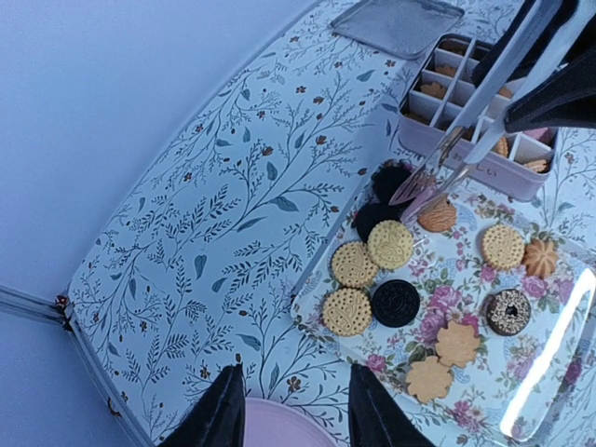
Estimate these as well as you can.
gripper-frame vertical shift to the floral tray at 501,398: down by 15.9 cm
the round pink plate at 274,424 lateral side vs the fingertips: left
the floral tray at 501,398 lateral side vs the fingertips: right
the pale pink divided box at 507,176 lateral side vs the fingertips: right
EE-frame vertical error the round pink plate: down by 21.3 cm
